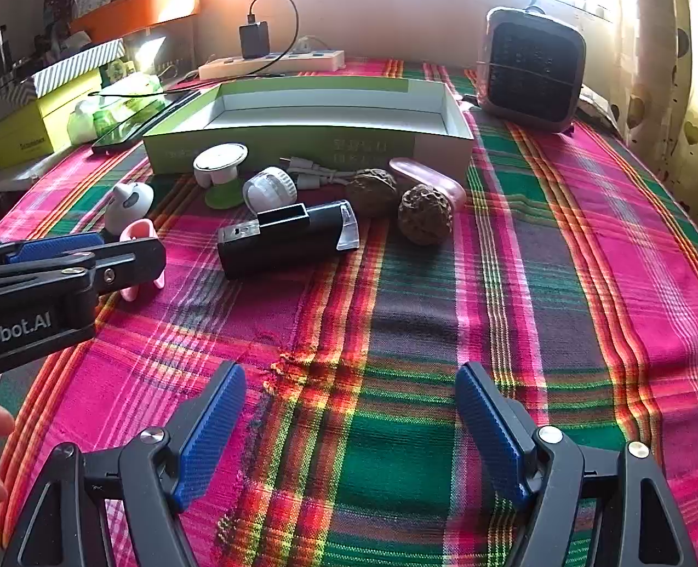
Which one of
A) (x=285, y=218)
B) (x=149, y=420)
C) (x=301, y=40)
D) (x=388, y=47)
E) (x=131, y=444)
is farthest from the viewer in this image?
(x=388, y=47)

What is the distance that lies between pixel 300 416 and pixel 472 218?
0.15m

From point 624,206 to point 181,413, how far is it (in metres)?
0.33

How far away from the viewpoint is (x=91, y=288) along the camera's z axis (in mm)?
68

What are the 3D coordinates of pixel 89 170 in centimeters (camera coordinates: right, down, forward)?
(-27.4, -11.8, 26.2)

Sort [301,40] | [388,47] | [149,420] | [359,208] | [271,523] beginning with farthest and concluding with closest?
[388,47] → [301,40] → [359,208] → [149,420] → [271,523]

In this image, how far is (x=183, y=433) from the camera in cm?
7.2

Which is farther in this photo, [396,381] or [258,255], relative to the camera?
[258,255]

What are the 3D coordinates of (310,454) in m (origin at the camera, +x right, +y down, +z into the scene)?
(-0.013, 0.057, 0.102)

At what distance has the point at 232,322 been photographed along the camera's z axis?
5.50 inches

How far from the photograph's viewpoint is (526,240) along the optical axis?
0.18 meters

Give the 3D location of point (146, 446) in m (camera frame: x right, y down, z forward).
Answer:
(-0.048, 0.039, 0.063)

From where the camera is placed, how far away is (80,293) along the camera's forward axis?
6.4cm

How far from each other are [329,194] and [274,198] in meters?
0.04

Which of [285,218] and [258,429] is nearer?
[258,429]

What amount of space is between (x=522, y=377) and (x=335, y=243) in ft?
0.33

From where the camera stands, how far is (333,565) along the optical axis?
0.250ft

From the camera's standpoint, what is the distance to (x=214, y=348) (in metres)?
0.13

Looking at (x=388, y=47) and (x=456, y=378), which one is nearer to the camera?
(x=456, y=378)

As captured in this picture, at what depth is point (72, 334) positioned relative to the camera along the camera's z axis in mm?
63

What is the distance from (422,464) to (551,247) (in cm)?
14.5

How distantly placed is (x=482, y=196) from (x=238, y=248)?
0.16 metres

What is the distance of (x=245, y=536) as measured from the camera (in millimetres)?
82
